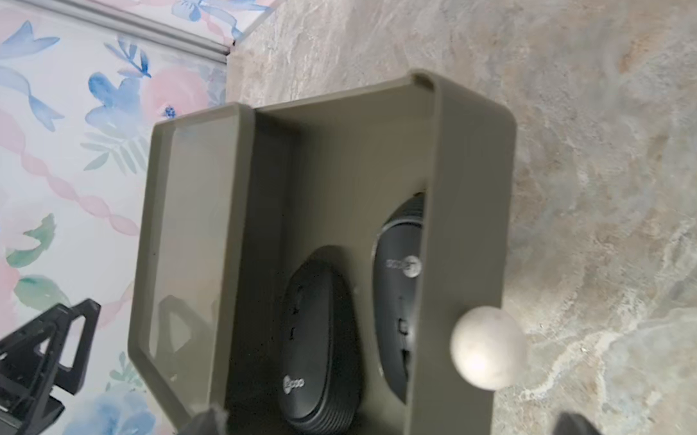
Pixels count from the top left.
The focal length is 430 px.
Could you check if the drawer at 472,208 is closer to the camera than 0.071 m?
no
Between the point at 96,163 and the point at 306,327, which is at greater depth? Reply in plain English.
For the point at 96,163 versus the point at 306,327, the deeper object is the point at 96,163.
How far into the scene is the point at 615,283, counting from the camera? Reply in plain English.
Relative to the camera, the point at 615,283 sits at a depth of 0.274 m.
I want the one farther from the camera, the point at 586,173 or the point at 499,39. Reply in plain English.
When the point at 586,173 and the point at 499,39 are compared by camera distance, the farther is the point at 499,39.
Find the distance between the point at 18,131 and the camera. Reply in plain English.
The distance between the lens and the point at 18,131 is 0.752 m.
